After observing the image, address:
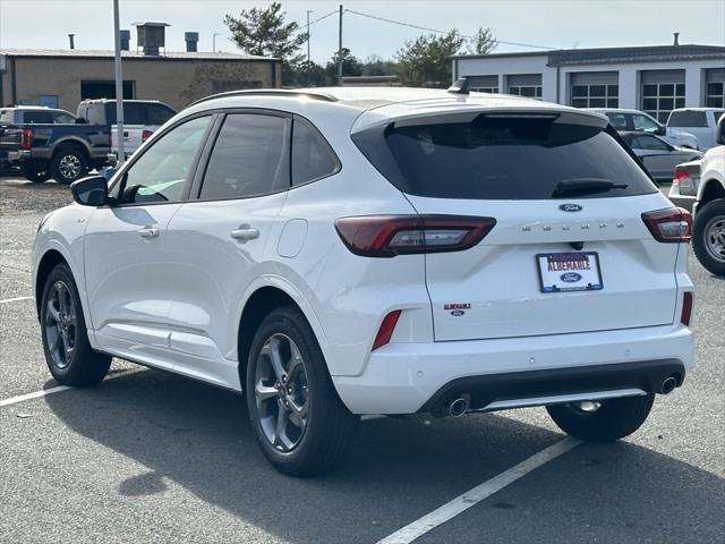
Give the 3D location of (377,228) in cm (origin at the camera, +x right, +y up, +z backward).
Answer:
(6, 18, -549)

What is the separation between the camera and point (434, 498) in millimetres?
5844

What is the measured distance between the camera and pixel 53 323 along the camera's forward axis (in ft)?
27.3

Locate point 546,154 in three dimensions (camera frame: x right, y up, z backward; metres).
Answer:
(0.82, 0.52, -5.95)

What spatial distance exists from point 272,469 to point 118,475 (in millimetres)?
711

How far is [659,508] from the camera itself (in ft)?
18.7

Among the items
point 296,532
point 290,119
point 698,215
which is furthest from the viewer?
point 698,215

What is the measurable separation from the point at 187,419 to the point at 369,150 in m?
2.25

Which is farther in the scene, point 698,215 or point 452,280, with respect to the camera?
point 698,215

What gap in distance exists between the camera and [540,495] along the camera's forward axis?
5863 millimetres

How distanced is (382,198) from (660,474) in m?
1.91

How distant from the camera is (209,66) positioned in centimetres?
5481

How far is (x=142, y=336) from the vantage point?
7.24m

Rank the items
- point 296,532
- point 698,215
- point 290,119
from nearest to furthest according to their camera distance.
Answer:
1. point 296,532
2. point 290,119
3. point 698,215

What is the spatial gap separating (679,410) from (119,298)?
321 cm

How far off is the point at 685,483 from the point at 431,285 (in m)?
1.61

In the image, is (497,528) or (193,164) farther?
(193,164)

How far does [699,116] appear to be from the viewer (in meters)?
41.5

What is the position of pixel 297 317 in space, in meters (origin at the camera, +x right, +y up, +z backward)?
(-0.29, -0.20, -5.89)

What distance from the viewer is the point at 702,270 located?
1467 cm

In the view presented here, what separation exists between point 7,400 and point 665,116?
56.5m

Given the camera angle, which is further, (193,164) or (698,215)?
(698,215)

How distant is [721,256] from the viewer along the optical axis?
1412cm
